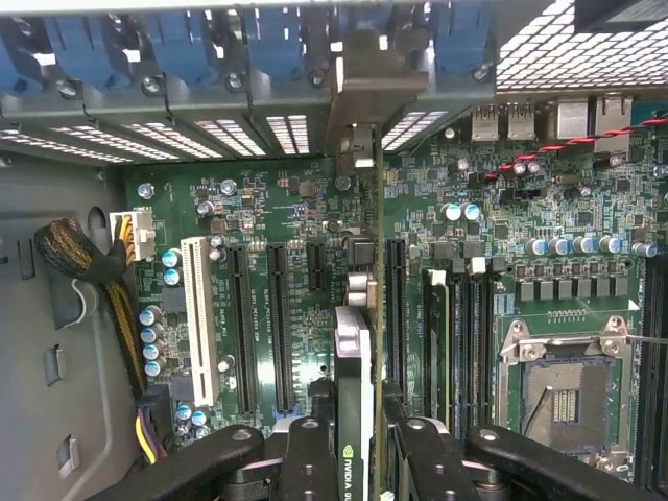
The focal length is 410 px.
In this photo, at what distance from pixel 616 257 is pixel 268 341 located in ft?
0.64

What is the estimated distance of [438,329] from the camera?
8.37 inches

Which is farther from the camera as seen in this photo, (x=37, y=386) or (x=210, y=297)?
(x=210, y=297)

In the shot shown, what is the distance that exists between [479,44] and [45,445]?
19.2cm

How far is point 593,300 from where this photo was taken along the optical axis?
0.22 metres

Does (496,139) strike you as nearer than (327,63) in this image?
No

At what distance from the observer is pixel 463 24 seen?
86mm

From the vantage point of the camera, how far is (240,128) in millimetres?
130

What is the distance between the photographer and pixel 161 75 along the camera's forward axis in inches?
3.84

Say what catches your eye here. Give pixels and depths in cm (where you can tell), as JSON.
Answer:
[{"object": "green motherboard", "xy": [303, 208], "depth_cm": 21.3}, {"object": "gpu", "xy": [354, 360]}, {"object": "CPU socket", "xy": [558, 385], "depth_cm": 22.8}]

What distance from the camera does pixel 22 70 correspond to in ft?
0.30

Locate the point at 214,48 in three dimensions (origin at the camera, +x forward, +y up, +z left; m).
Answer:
(0.094, 0.048, 0.027)

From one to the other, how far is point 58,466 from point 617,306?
0.28 meters

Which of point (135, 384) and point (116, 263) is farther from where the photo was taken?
point (135, 384)

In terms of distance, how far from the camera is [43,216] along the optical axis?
155mm

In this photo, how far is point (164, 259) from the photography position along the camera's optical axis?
206 millimetres

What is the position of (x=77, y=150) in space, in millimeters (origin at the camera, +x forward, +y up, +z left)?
(150, 39, 94)

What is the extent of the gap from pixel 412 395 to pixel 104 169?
0.648 ft
